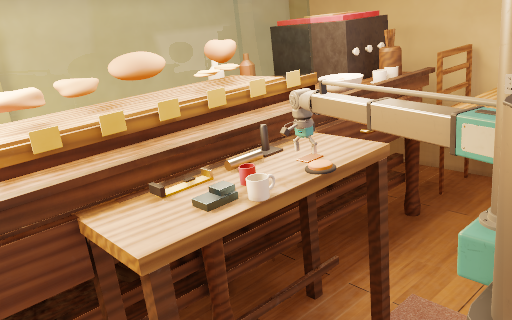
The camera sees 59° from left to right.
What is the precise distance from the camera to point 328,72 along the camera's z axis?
2.76 meters

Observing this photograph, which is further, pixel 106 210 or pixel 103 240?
pixel 106 210

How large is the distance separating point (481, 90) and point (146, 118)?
2.66m

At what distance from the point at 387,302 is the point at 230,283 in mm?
887

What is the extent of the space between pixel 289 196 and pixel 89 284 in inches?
47.21

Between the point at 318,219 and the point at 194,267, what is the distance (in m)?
0.83

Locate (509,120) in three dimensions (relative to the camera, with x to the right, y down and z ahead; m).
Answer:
(0.317, -0.049, 0.568)

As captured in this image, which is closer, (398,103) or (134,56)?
(398,103)

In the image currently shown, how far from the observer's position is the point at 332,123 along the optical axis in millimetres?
2184

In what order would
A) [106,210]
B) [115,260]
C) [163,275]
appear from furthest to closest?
[115,260] → [106,210] → [163,275]

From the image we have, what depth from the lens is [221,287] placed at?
1955 mm

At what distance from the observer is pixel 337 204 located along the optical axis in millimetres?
2663

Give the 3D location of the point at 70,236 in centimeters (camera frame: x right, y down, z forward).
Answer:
(-56.5, 23.3, 138.4)

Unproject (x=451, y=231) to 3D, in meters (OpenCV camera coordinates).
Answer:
(1.198, 0.438, 2.782)

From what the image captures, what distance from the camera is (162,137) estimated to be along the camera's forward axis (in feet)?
6.22

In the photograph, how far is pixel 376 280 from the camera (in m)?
1.93

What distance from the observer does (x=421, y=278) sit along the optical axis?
2.35m

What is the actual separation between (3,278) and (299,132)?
1015 mm

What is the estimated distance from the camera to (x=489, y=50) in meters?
3.27

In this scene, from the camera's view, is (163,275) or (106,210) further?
(106,210)

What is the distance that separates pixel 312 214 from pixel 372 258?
1.191 ft

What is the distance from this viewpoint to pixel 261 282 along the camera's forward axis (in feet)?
8.12

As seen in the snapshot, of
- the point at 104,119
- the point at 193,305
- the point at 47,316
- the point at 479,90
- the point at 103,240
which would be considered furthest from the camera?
the point at 479,90
